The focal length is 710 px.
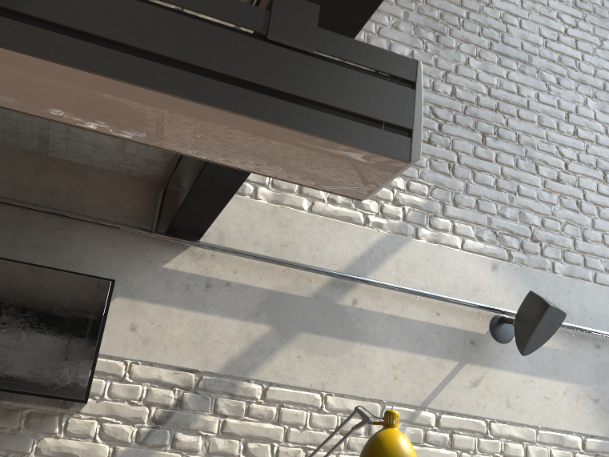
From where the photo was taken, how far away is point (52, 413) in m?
2.66

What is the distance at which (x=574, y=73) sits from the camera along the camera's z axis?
4124 mm

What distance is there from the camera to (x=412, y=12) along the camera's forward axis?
12.6 feet

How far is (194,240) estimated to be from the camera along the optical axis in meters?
2.97

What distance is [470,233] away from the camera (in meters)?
3.53

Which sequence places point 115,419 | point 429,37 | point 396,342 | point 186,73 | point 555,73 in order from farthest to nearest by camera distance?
point 555,73 > point 429,37 > point 396,342 > point 115,419 > point 186,73

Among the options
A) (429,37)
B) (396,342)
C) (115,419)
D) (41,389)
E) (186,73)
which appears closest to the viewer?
(186,73)

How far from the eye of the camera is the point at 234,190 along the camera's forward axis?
246 cm

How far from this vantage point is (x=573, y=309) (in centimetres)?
361

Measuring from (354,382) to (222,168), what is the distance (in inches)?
50.0

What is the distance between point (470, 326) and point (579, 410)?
0.70 metres

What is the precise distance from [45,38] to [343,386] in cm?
264

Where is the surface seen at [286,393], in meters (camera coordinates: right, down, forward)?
(-0.08, 0.69, 2.97)

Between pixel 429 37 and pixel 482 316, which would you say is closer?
pixel 482 316

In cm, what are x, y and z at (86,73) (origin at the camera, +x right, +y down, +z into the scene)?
(-19, -13, 61)

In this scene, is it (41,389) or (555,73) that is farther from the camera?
(555,73)

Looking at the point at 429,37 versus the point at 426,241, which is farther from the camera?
the point at 429,37

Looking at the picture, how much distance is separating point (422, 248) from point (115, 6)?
289cm

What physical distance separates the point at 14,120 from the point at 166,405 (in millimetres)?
1225

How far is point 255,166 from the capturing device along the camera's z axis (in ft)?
2.43

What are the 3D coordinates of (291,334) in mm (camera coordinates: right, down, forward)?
(-54, 456, 3054)

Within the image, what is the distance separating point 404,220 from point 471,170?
514mm

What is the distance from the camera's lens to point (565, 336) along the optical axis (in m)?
3.54
